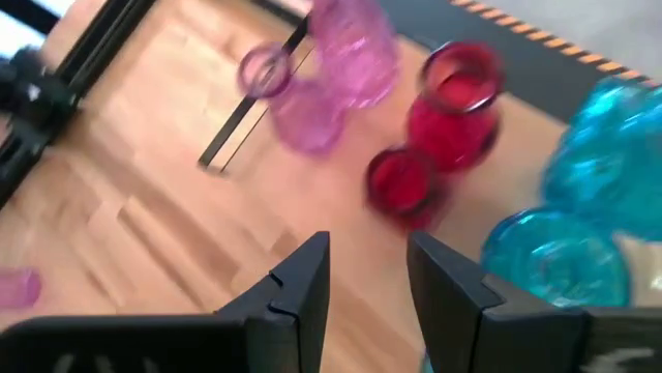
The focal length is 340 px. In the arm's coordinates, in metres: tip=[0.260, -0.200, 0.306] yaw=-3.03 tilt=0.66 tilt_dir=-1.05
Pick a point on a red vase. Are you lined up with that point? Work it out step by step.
Red vase: pixel (453, 113)
Going straight down, the gripper lands at: (424, 261)
Error right in the image ≈ 0.032 m
Error up in the image ≈ 0.072 m
Image right, in the arm's axes = (cos(yaw), sin(yaw)) = (cos(-3.03), sin(-3.03)) = (-0.994, -0.111)
Image up, in the arm's axes = (-sin(yaw), cos(yaw)) = (0.111, -0.994)
Move = error right × image right + error up × image up = 0.032 × (-0.994, -0.111) + 0.072 × (0.111, -0.994) = (-0.024, -0.075) m
Goal = tip + move = (0.260, -0.200) + (-0.024, -0.075) = (0.236, -0.275) m
Distance to move = √((-0.024)² + (-0.075)²) = 0.079 m
Lined up (within 0.02 m)? 0.079 ≥ 0.02, so no
